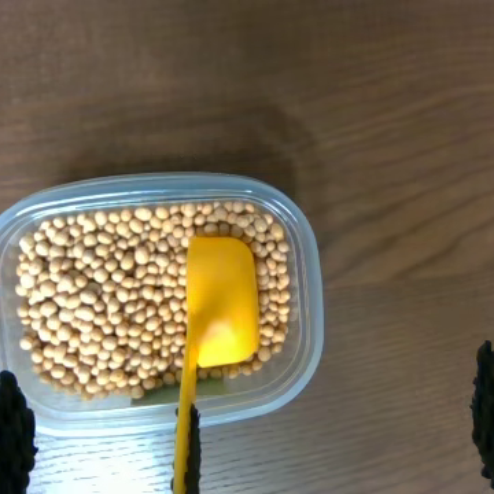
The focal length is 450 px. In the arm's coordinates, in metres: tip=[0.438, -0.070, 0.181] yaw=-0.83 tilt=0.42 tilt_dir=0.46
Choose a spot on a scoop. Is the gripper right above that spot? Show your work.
Scoop: pixel (220, 276)
Spot straight below the gripper: (206, 314)
Offset right in the picture ≈ 0.006 m
Offset up in the picture ≈ 0.017 m
Picture right, in the arm's axes = (cos(yaw), sin(yaw)) = (cos(-0.83), sin(-0.83)) = (0.675, -0.738)
Picture up, in the arm's axes = (-sin(yaw), cos(yaw)) = (0.738, 0.675)
Move = offset right * picture right + offset up * picture up = 0.006 * (0.675, -0.738) + 0.017 * (0.738, 0.675) = (0.017, 0.007) m
Goal = tip + move = (0.438, -0.070) + (0.017, 0.007) = (0.455, -0.063) m
Length of the move = sqrt(0.017^2 + 0.007^2) = 0.018 m
Lined up (within 0.02 m)? 0.018 < 0.02, so yes
